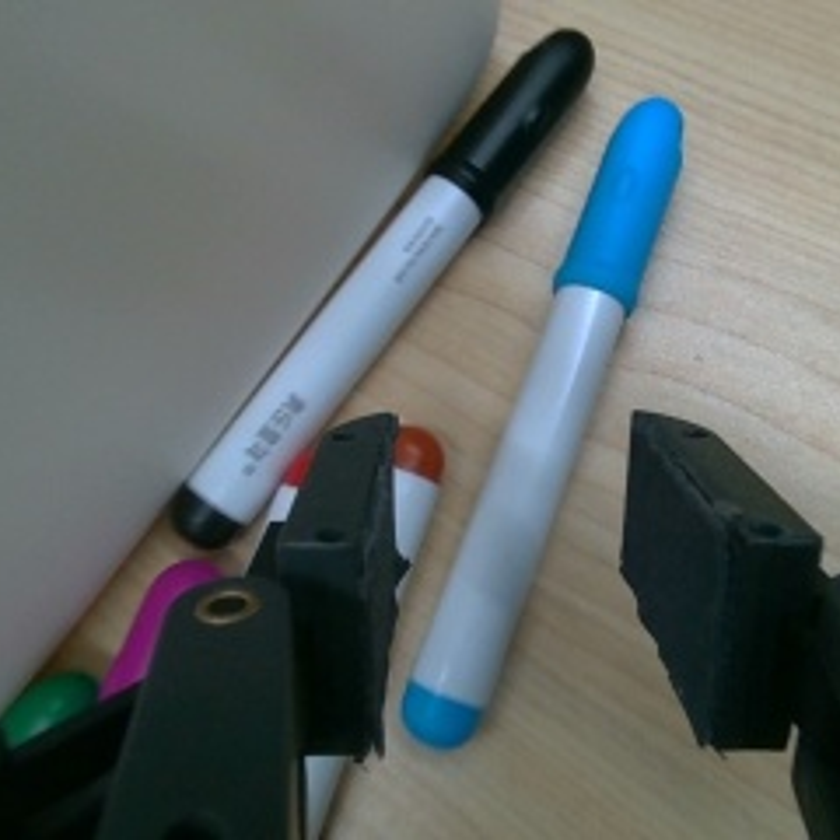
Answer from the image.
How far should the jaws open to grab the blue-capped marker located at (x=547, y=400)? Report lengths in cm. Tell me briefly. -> The blue-capped marker located at (x=547, y=400) has a width of 1.3 centimeters.
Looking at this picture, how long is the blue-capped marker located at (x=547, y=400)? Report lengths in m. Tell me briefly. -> The span of the blue-capped marker located at (x=547, y=400) along its longest direction is 0.131 meters.
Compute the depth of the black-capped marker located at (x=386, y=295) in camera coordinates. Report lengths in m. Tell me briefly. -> The black-capped marker located at (x=386, y=295) lies at roughly 0.153 meters from the camera.
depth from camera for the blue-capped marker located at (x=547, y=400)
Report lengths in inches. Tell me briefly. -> The distance from the camera to the blue-capped marker located at (x=547, y=400) is 5.6 inches.
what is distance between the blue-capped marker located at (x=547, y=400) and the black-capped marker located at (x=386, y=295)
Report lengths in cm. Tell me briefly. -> The blue-capped marker located at (x=547, y=400) and the black-capped marker located at (x=386, y=295) are 3.9 centimeters apart.
